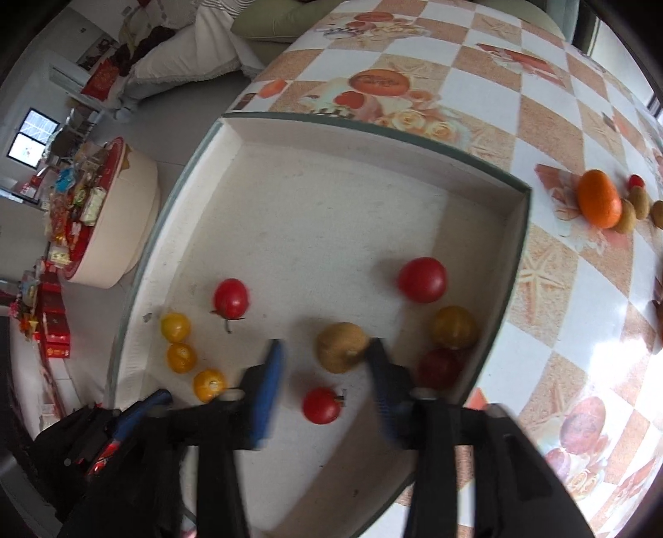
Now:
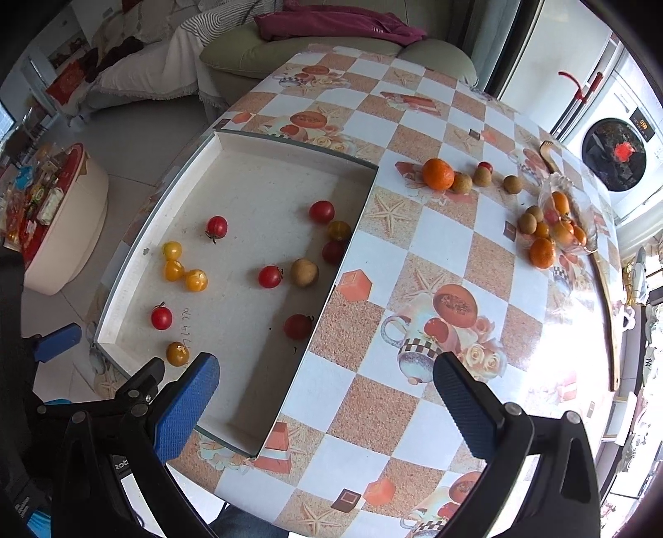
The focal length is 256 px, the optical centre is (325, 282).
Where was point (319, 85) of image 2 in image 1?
[384, 34]
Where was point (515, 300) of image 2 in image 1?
[640, 401]
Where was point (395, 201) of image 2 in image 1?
[543, 248]
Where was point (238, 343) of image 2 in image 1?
[277, 473]
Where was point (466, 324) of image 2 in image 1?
[585, 448]
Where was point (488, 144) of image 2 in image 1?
[625, 139]
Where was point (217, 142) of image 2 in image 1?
[231, 133]
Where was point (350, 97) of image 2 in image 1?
[436, 49]
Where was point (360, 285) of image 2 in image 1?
hidden
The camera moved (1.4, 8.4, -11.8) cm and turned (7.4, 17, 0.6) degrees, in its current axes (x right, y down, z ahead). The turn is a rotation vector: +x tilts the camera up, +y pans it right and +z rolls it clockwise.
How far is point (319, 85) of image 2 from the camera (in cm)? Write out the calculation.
Match in image 1: (384, 34)
Lens distortion: too large to triangulate
Depth: about 33.3 cm
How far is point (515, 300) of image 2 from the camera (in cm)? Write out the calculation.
Match in image 1: (640, 401)
Lens distortion: too large to triangulate
Depth: about 23.0 cm
